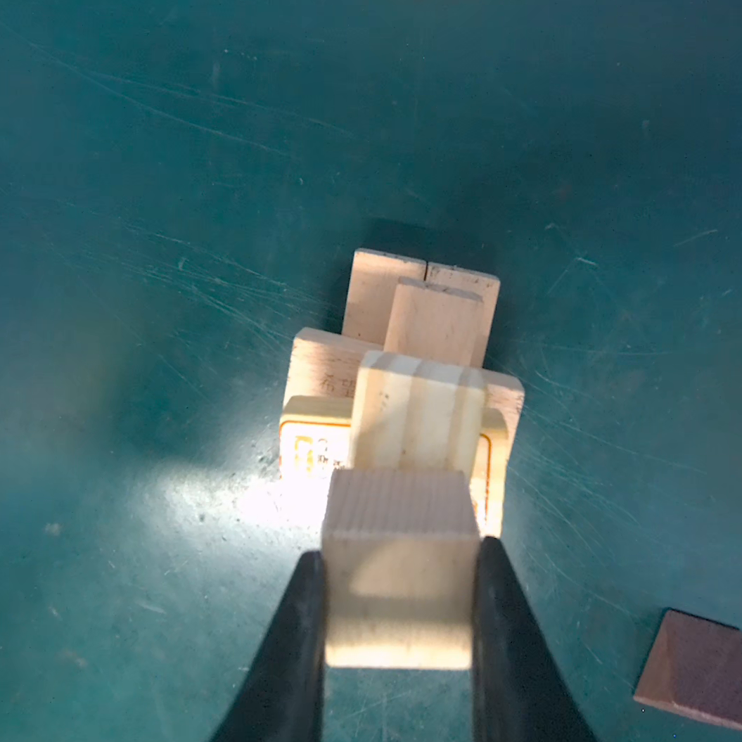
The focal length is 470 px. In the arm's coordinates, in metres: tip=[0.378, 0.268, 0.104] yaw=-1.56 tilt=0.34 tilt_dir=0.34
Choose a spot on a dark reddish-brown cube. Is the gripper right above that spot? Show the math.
Dark reddish-brown cube: pixel (695, 678)
Going straight down, the gripper lands at: (366, 572)
Gap right in the picture ≈ 0.111 m
Gap up in the picture ≈ -0.088 m
Picture right, in the arm's axes = (cos(yaw), sin(yaw)) = (cos(-1.56), sin(-1.56)) = (0.011, -1.000)
Picture up, in the arm's axes = (-sin(yaw), cos(yaw)) = (1.000, 0.011)
Move = gap right × picture right + gap up × picture up = 0.111 × (0.011, -1.000) + (-0.088) × (1.000, 0.011) = (-0.087, -0.112) m
New position = tip + move = (0.378, 0.268) + (-0.087, -0.112) = (0.291, 0.156) m
Distance to move = √((-0.087)² + (-0.112)²) = 0.142 m
Lined up (within 0.02 m)? 0.142 ≥ 0.02, so no
